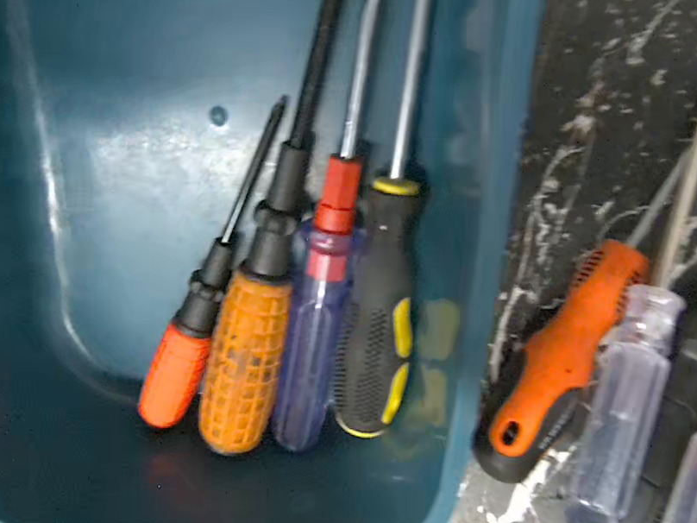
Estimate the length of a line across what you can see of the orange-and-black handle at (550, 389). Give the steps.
Actual size ≈ 8.3 cm
Endpoints: (500, 480), (630, 246)
Size in pixels = sqrt((630 - 500)^2 + (480 - 246)^2) = 268 px
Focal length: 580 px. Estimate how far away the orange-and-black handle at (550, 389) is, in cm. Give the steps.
Distance from the camera = focal length * actual size / size in pixels = 580 * 8.3 / 268 = 18.0 cm
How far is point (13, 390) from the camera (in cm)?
21.0
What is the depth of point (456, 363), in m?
0.147
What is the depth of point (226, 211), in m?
0.215
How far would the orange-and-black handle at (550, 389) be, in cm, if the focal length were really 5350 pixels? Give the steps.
Distance from the camera = focal length * actual size / size in pixels = 5350 * 8.3 / 268 = 165.7 cm
